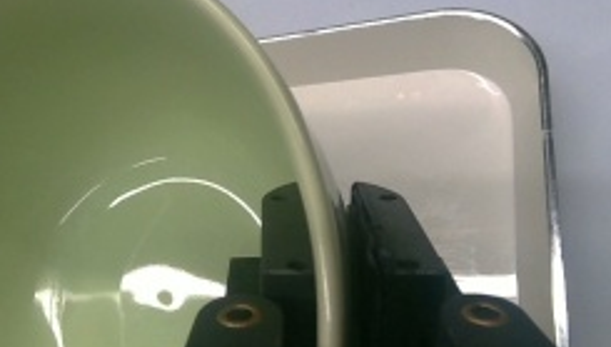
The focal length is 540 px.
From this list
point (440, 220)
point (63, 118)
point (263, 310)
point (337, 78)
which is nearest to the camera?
point (263, 310)

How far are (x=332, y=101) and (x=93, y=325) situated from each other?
10.8cm

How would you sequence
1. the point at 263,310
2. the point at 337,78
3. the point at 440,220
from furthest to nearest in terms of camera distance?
1. the point at 337,78
2. the point at 440,220
3. the point at 263,310

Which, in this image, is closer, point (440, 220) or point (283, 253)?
point (283, 253)

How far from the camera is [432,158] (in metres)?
0.160

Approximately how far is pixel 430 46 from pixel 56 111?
0.118 meters

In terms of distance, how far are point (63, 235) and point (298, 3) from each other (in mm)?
127

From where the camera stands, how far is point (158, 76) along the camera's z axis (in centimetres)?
15.0

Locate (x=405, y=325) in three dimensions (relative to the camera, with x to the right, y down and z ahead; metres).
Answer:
(0.014, 0.021, 0.075)

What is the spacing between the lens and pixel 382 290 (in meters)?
0.075

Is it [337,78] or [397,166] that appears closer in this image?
[397,166]

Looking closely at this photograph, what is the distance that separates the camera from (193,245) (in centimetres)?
16.7

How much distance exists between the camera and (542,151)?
13.4 centimetres

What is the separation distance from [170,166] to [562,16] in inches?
5.22

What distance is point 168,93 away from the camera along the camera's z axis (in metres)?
0.157

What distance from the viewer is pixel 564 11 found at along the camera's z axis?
0.176 meters

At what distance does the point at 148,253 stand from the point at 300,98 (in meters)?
0.074

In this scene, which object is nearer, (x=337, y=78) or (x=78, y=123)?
(x=78, y=123)

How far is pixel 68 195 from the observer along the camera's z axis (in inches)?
7.04

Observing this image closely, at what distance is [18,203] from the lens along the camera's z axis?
17.5cm

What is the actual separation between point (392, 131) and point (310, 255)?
0.097 meters

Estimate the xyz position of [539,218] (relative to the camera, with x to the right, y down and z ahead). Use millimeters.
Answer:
(56, 11, 131)

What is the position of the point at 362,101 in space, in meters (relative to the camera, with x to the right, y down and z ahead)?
(0.019, -0.024, 0.181)
